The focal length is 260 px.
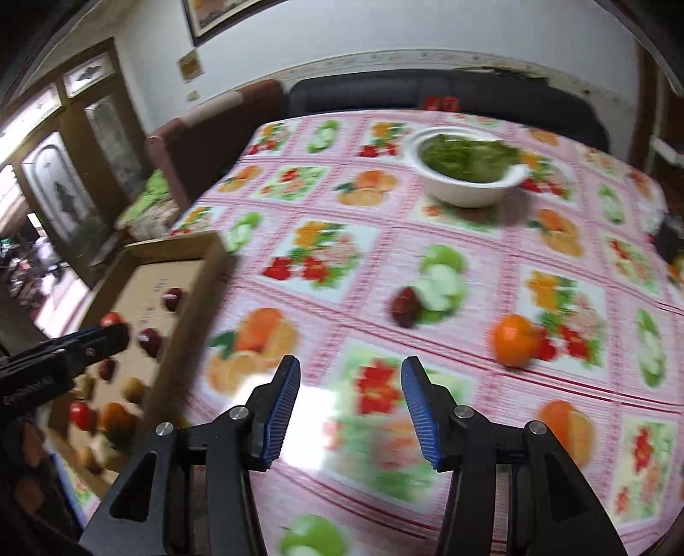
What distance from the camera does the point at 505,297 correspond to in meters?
0.191

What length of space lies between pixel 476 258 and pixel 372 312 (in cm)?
10.9

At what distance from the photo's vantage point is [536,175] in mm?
276

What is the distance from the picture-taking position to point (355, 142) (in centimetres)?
37.4

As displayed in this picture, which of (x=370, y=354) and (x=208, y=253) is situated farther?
(x=208, y=253)

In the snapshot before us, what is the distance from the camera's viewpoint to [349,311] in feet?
0.695

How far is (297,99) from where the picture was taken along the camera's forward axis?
1219 millimetres

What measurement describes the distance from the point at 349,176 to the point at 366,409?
11.86 inches

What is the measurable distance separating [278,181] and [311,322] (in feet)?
0.868

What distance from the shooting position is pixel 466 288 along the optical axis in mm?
204

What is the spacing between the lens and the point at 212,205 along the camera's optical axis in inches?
14.66

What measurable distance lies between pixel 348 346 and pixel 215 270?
16.6cm

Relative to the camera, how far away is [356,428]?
0.504ft

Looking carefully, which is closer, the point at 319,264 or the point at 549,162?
the point at 319,264

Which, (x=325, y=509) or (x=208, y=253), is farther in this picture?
(x=208, y=253)

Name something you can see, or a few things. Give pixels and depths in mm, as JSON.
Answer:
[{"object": "dark red fruit", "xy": [404, 306], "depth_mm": 187}, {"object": "loose orange", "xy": [513, 340], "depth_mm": 143}]

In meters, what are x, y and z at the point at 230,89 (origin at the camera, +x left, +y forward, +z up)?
(0.951, 1.465, 1.643)

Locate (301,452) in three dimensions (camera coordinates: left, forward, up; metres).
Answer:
(0.031, 0.147, -0.103)
